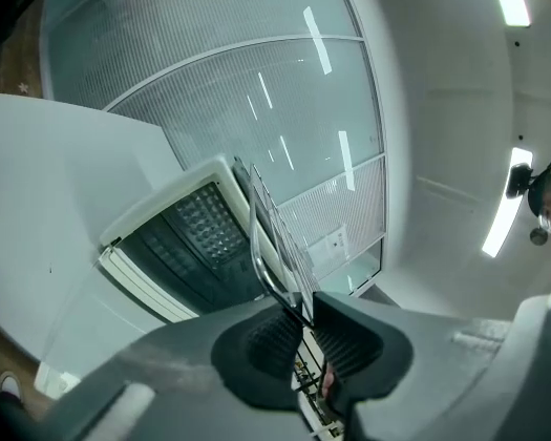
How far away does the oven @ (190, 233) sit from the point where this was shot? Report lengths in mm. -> 478 mm
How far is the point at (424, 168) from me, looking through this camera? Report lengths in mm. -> 1469 mm
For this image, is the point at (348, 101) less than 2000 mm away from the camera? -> yes
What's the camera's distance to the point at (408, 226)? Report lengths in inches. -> 75.4 in
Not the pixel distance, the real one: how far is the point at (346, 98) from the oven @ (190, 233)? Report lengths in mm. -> 1325 mm
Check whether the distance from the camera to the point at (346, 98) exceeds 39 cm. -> yes
